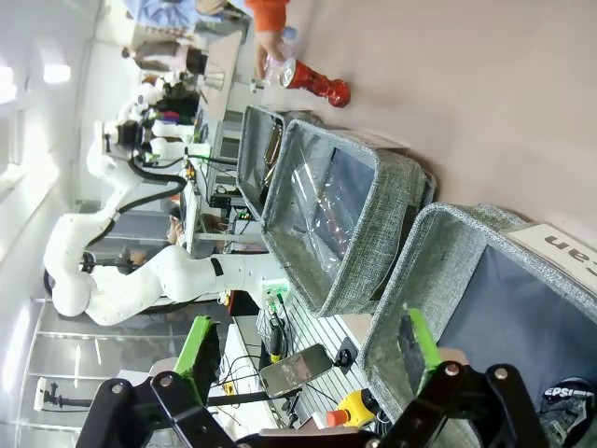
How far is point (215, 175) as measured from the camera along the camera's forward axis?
2.43m

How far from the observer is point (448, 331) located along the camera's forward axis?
35.2 cm

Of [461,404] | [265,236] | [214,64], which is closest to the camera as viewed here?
[461,404]

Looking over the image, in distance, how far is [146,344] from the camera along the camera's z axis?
128.54 inches

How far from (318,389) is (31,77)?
3.85m

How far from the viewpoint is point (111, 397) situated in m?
0.08

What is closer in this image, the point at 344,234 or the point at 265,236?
the point at 344,234

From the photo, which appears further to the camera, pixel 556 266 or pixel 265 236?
pixel 265 236

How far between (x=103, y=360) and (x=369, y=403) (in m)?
3.22

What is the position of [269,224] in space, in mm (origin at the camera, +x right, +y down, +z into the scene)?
(-57, -12, 637)

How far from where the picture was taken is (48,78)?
2.86 m

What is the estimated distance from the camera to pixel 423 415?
7.7 cm

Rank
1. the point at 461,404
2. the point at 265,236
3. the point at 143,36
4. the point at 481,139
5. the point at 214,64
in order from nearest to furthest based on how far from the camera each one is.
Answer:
the point at 461,404
the point at 481,139
the point at 265,236
the point at 214,64
the point at 143,36

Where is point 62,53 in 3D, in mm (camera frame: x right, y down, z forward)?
(-2959, -2205, 3060)

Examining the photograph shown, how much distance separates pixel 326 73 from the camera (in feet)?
2.11

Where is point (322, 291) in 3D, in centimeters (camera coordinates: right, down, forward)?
(3.4, 9.0, 49.5)

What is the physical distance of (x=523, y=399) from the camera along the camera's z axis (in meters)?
0.08

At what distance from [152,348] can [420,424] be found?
3763mm

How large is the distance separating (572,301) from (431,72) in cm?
33.0

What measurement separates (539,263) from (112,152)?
0.90m

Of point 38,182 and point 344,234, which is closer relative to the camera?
point 344,234

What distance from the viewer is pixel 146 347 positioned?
3229mm

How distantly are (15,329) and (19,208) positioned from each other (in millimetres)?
1253
